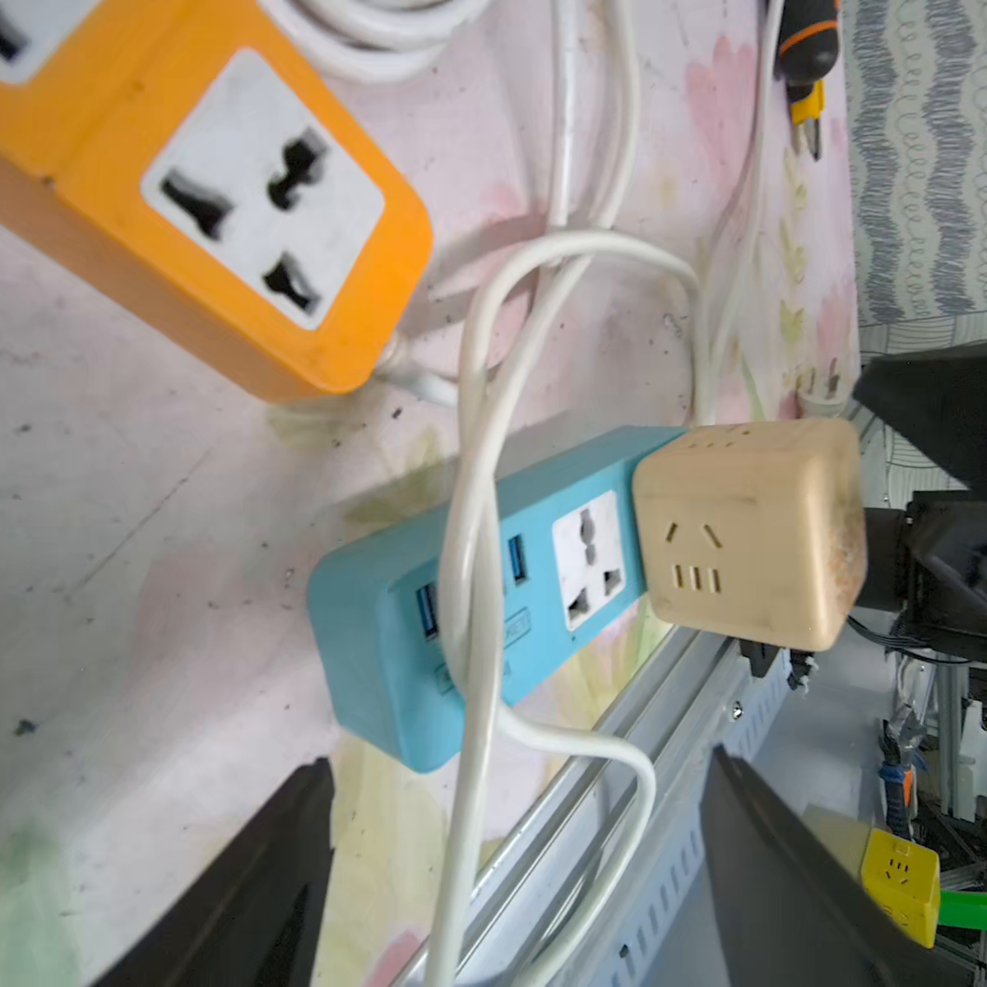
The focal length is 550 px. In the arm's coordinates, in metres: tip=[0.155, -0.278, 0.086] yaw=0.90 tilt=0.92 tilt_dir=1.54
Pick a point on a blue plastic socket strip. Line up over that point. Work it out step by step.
Blue plastic socket strip: at (376, 633)
Going straight down, the gripper lands at: (369, 716)
Offset right in the picture ≈ -0.004 m
Offset up in the picture ≈ 0.020 m
Picture right, in the arm's axes = (cos(yaw), sin(yaw)) = (cos(0.90), sin(0.90)) = (0.622, 0.783)
Picture up, in the arm's axes = (-sin(yaw), cos(yaw)) = (-0.783, 0.622)
Move = offset right · picture right + offset up · picture up = -0.004 · (0.622, 0.783) + 0.020 · (-0.783, 0.622) = (-0.018, 0.009) m
Goal = tip + move = (0.155, -0.278) + (-0.018, 0.009) = (0.137, -0.269) m
Length of the move = √((-0.018)² + 0.009²) = 0.02012 m
Lined up before the move (within 0.02 m)? 0.02012 ≥ 0.02, so no
